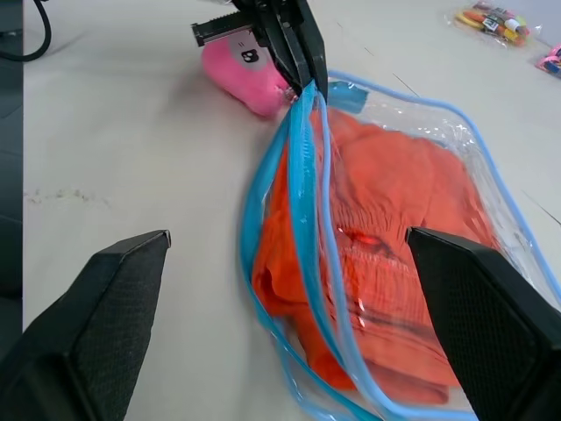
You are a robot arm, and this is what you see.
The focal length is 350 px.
camera to the spot at (274, 201) distance pls
206 millimeters.
camera to the pink plush toy located at (246, 74) distance pls
273 millimeters.
camera to the spot at (341, 153) distance pls
251 millimeters.
camera to the spot at (225, 153) distance pls
270 millimeters.
camera to the spot at (61, 79) distance pls
293 millimeters.
camera to the spot at (26, 231) distance pls
202 millimeters.
